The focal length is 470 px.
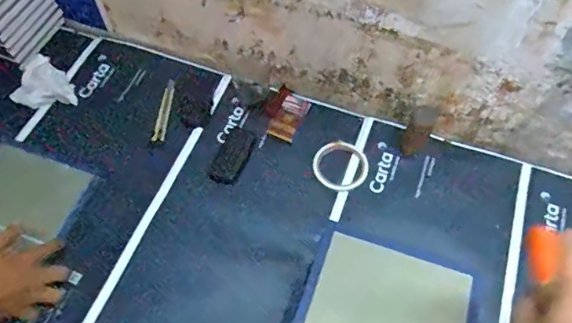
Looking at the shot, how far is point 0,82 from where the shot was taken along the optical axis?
1.09m

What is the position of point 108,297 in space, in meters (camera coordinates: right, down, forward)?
(-0.271, 0.208, 0.719)

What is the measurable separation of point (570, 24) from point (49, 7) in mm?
1002

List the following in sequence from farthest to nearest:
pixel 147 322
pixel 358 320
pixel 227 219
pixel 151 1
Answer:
1. pixel 151 1
2. pixel 227 219
3. pixel 147 322
4. pixel 358 320

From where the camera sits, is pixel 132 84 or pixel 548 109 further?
pixel 132 84

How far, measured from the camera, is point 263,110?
2.958 ft

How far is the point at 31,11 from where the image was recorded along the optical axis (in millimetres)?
965

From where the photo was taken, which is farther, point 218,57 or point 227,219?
point 218,57

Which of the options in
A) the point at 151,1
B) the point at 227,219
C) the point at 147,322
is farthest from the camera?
the point at 151,1

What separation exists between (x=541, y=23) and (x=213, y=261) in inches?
23.80

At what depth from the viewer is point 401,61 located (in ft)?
2.55

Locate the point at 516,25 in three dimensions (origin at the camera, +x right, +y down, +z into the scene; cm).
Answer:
(32.1, -18.9, 64.2)

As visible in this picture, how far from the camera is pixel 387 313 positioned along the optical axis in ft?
1.77

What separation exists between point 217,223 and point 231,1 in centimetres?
39.1

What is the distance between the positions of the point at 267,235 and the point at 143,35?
0.50 metres

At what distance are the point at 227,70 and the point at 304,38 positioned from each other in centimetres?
19.1

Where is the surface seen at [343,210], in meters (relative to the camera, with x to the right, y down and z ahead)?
(0.098, 0.084, 0.800)

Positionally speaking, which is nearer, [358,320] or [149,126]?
[358,320]

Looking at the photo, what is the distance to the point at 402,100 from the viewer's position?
0.85 metres

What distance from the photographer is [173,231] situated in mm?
784

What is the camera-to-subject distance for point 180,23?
0.91 m

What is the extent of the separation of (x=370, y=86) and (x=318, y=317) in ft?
1.51

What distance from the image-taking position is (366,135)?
87.7cm
